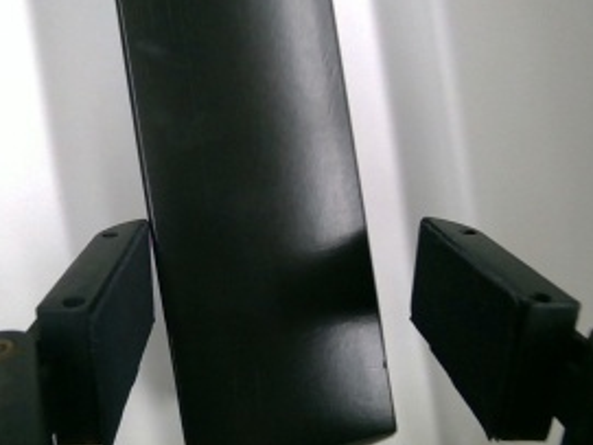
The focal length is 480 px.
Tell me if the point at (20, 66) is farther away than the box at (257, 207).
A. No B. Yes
B
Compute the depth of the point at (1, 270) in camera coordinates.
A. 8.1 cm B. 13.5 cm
B
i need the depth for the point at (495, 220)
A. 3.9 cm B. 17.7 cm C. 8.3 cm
B
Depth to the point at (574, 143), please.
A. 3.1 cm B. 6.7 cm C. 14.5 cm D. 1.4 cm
C
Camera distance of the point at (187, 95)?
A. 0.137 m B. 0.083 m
B
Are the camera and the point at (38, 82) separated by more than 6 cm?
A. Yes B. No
A
